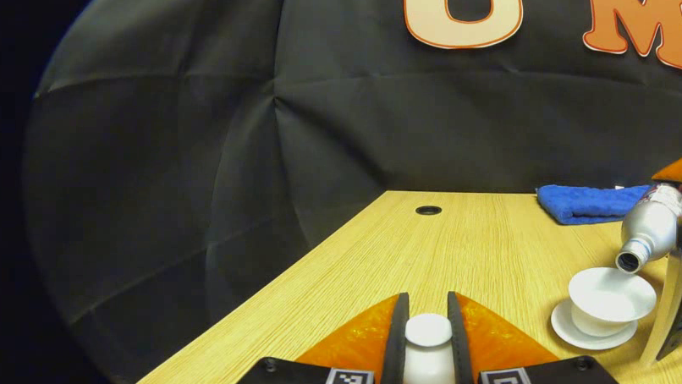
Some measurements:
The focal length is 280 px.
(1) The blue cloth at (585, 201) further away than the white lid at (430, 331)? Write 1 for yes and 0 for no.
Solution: 1
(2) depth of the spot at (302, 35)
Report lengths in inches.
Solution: Roughly 22.4 inches.
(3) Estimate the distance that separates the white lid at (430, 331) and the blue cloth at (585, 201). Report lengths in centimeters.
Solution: About 47.4 centimeters.
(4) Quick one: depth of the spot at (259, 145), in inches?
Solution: 24.0 inches, roughly.
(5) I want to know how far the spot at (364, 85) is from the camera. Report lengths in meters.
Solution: 0.588 meters or so.
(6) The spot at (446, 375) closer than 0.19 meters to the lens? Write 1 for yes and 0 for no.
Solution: 1
